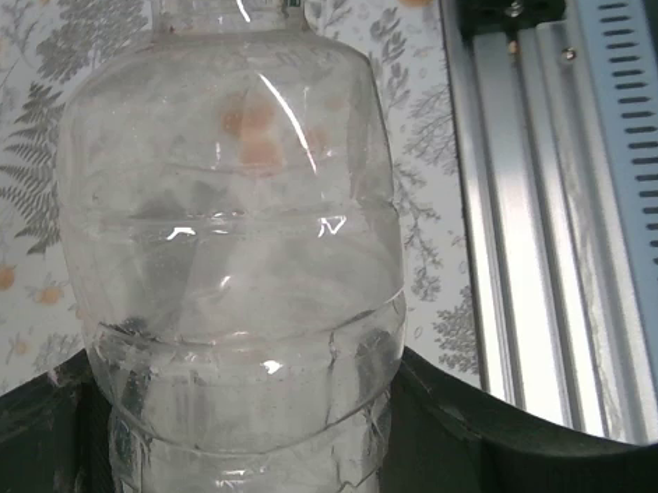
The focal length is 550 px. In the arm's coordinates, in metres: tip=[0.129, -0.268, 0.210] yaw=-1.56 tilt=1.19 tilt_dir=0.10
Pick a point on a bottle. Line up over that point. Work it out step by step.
Bottle: at (240, 278)
Spot straight below the gripper: (253, 334)
Error right in the picture ≈ 0.016 m, after correcting for the viewing angle (in raw pixels, the point is left of the landing spot)
Error up in the picture ≈ -0.007 m, after correcting for the viewing angle (in raw pixels, the point is above the landing spot)
Picture right, in the arm's axes = (cos(yaw), sin(yaw)) = (cos(-1.56), sin(-1.56)) = (0.011, -1.000)
Picture up, in the arm's axes = (-sin(yaw), cos(yaw)) = (1.000, 0.011)
Move = error right * picture right + error up * picture up = 0.016 * (0.011, -1.000) + (-0.007) * (1.000, 0.011) = (-0.007, -0.016) m
New position = tip + move = (0.129, -0.268) + (-0.007, -0.016) = (0.122, -0.284) m
Distance to move = sqrt((-0.007)^2 + (-0.016)^2) = 0.017 m
Lined up already (within 0.02 m)? 0.017 < 0.02, so yes
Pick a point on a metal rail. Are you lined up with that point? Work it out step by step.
Metal rail: at (563, 208)
Spot straight below the gripper: (253, 334)
Error right in the picture ≈ 0.153 m
Error up in the picture ≈ 0.112 m
Picture right, in the arm's axes = (cos(yaw), sin(yaw)) = (cos(-1.56), sin(-1.56)) = (0.011, -1.000)
Picture up, in the arm's axes = (-sin(yaw), cos(yaw)) = (1.000, 0.011)
Move = error right * picture right + error up * picture up = 0.153 * (0.011, -1.000) + 0.112 * (1.000, 0.011) = (0.114, -0.152) m
New position = tip + move = (0.129, -0.268) + (0.114, -0.152) = (0.243, -0.420) m
Distance to move = sqrt(0.114^2 + (-0.152)^2) = 0.190 m
Lined up (within 0.02 m)? 0.190 >= 0.02, so no
